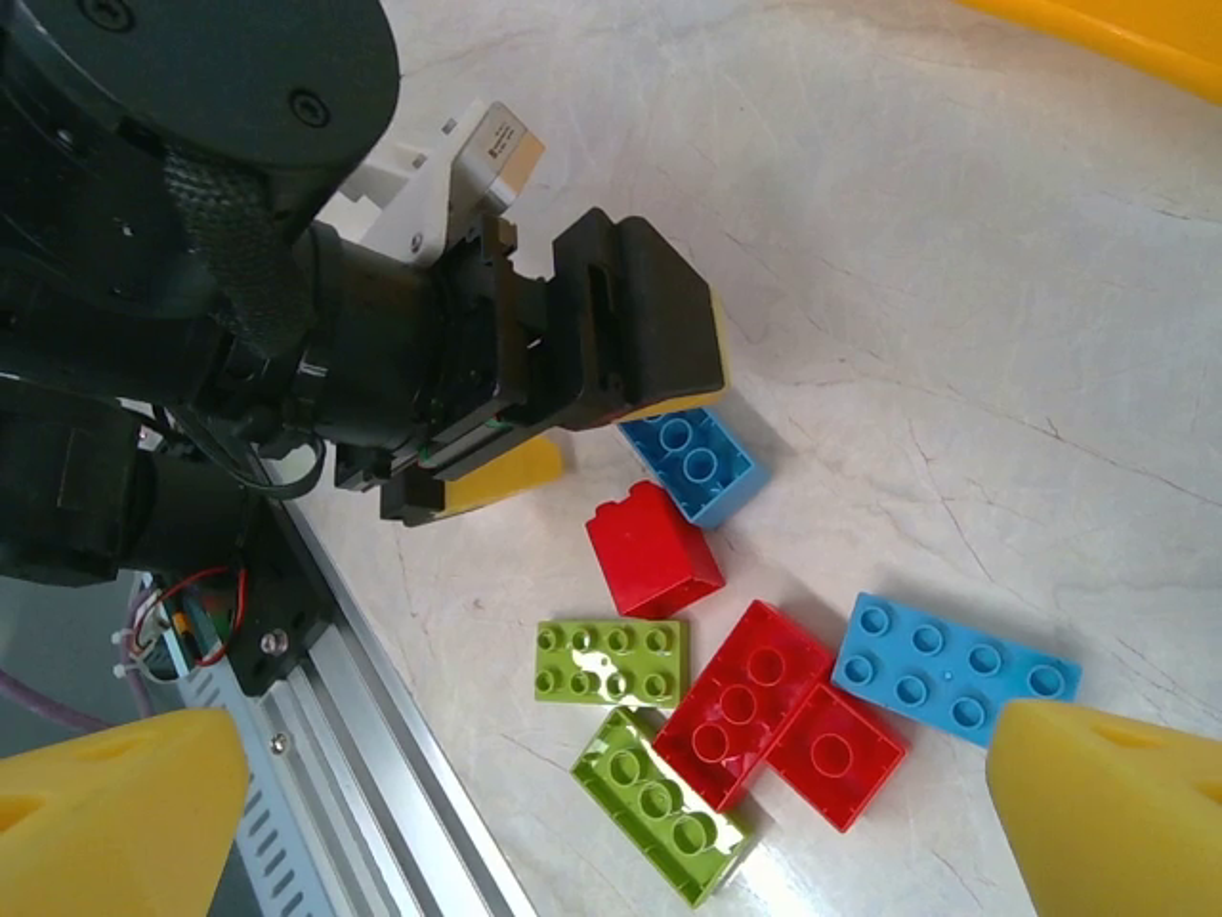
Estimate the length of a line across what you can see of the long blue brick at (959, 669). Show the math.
Physical size ≈ 3.1 cm
Edges: (939, 728), (973, 629)
Apparent size = sqrt((973 - 939)^2 + (728 - 629)^2) = 105 px
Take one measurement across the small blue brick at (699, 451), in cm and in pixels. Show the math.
Physical size ≈ 3.3 cm
Edges: (661, 483), (729, 427)
Apparent size = sqrt((729 - 661)^2 + (483 - 427)^2) = 88 px
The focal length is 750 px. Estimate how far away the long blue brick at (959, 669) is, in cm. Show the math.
Distance = focal length * physical size / apparent size = 750 * 3.1 / 105 = 22.1 cm
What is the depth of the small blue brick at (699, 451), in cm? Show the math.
Distance = focal length * physical size / apparent size = 750 * 3.3 / 88 = 28.1 cm
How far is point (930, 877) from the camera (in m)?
0.227
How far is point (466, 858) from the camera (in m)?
0.308
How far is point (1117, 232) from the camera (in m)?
0.245
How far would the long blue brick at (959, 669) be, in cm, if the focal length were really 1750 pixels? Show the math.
Distance = focal length * physical size / apparent size = 1750 * 3.1 / 105 = 51.7 cm
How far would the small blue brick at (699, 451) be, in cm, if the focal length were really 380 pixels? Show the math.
Distance = focal length * physical size / apparent size = 380 * 3.3 / 88 = 14.2 cm
